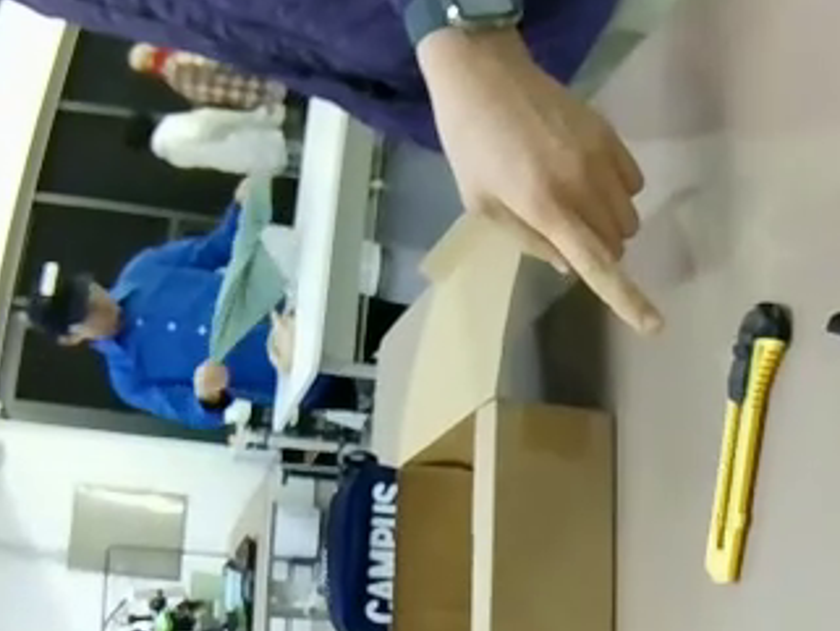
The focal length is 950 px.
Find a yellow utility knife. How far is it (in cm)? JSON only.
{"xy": [744, 441], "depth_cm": 47.9}
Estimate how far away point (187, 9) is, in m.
0.698
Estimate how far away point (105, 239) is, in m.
6.219
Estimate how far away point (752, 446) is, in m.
0.477
